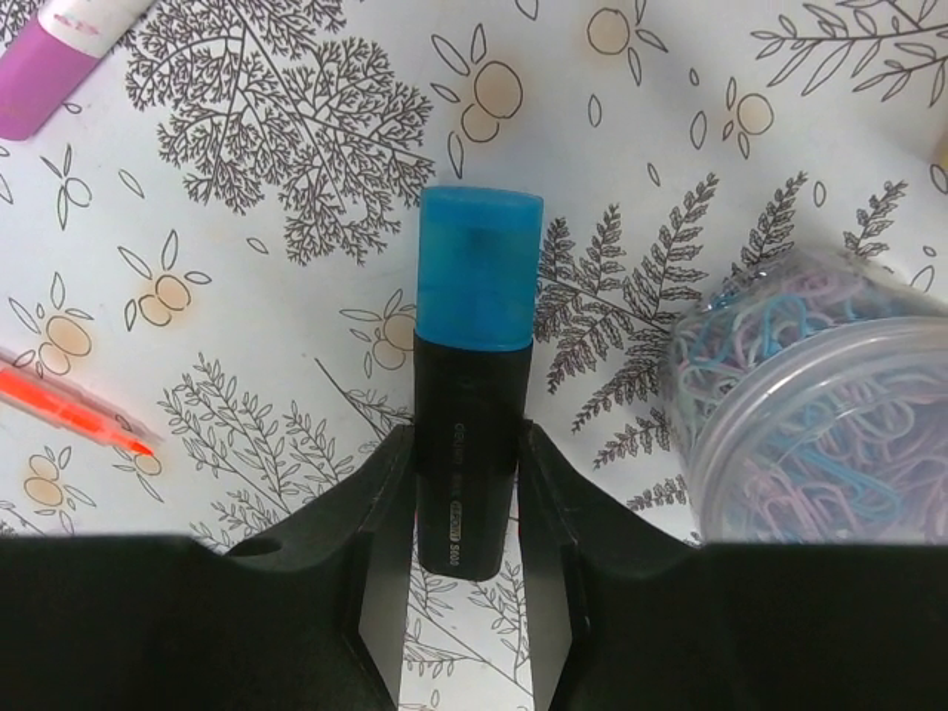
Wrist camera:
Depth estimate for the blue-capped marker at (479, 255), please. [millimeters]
117

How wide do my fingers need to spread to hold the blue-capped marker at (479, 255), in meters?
0.025

